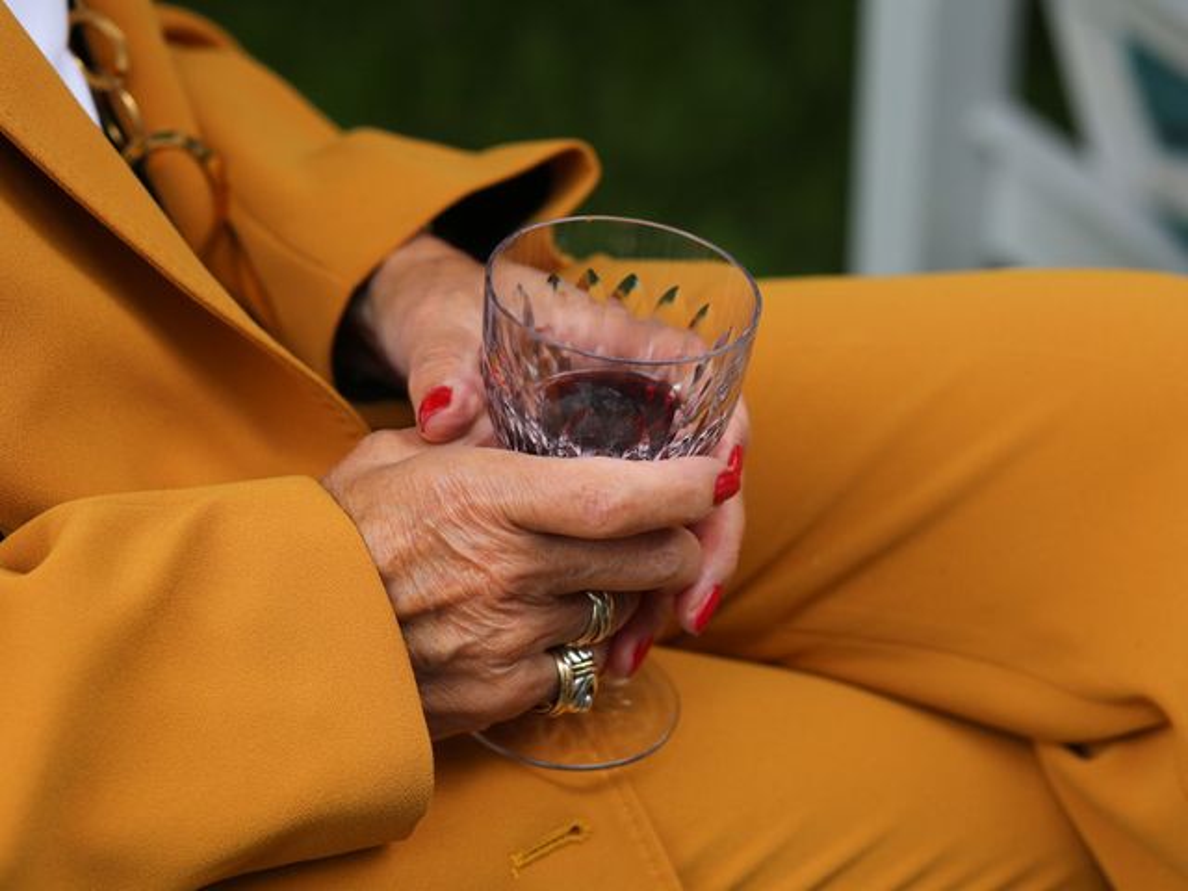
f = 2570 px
[request] How long do you think the crystal glass is? Tell me briefly.
[reply] About 15.2 cm, I think.
[request] the crystal glass, width
Tell me briefly.
[reply] Close to 6.7 cm.
[request] What's the distance from my viewpoint to the crystal glass? Answer in a sentence.
[reply] I'd estimate 69.2 cm.
